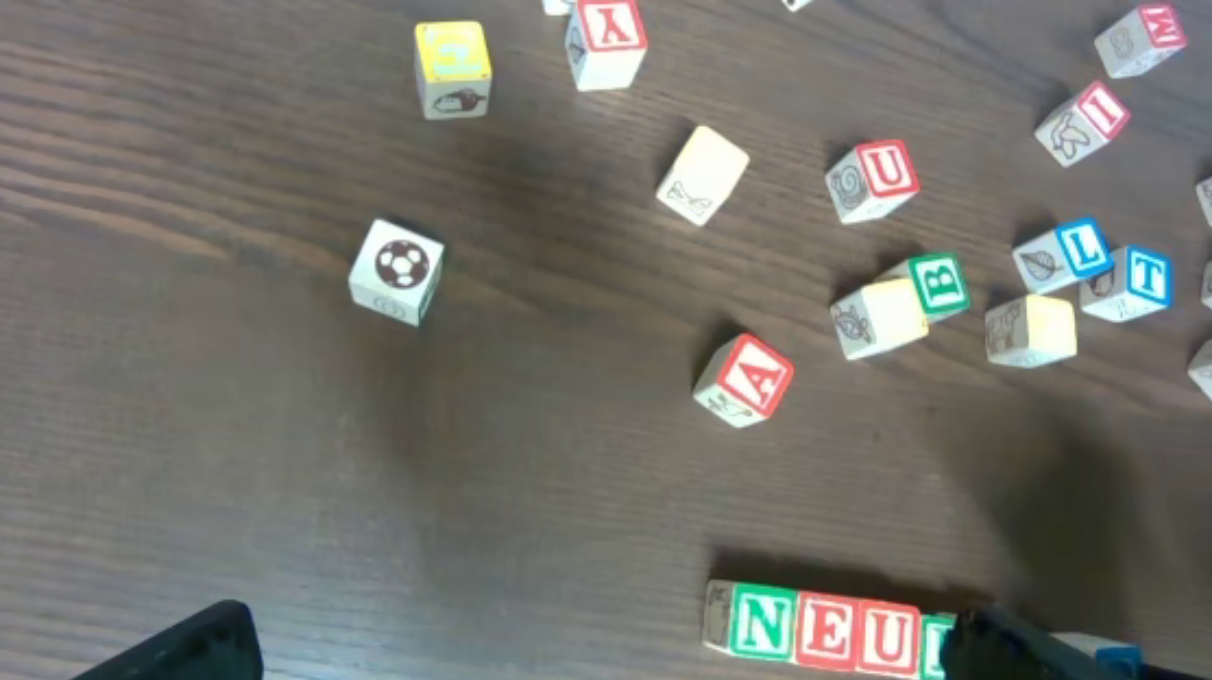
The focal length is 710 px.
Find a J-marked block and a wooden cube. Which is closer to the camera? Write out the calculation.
J-marked block: at (748, 373), depth ≈ 31.7 cm
Wooden cube: at (1086, 120), depth ≈ 40.5 cm
Depths: 31.7 < 40.5
Closer to the camera: J-marked block
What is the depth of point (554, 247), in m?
0.341
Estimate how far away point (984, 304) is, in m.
0.395
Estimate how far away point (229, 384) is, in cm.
29.4
